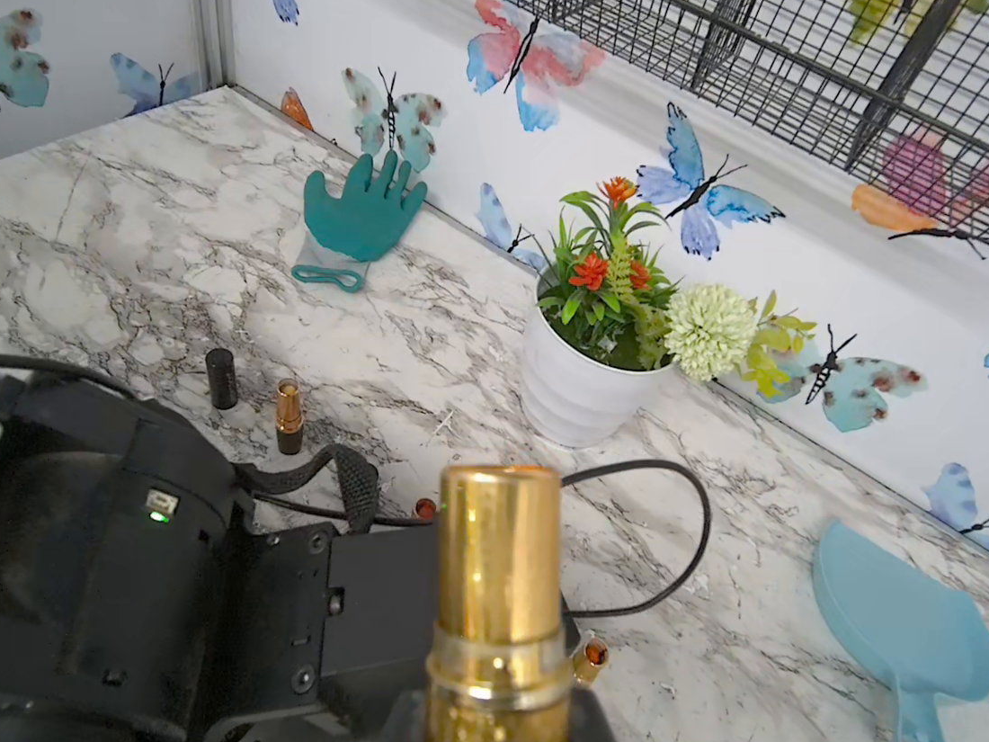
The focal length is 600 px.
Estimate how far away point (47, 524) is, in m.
0.127
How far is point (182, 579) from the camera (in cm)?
14.4
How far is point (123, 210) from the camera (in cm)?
59.0
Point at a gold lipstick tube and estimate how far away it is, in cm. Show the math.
Location: (478, 699)
Edges: (427, 696), (568, 700)
Apparent size = sqrt((568 - 427)**2 + (700 - 696)**2) = 141 px
Physical size ~ 1.7 cm
Depth = focal length * physical size / apparent size = 600 * 1.7 / 141 = 7.2 cm
